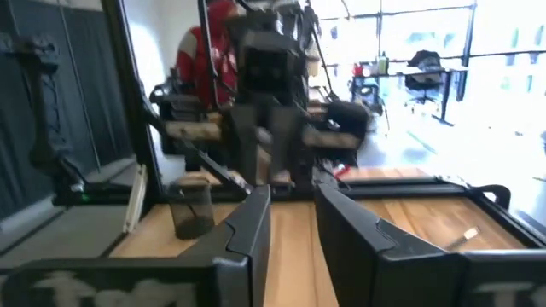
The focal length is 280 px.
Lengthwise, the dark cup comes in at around 11.6 centimeters.
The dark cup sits 52.9 centimeters from the camera.
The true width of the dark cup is 7.6 centimeters.
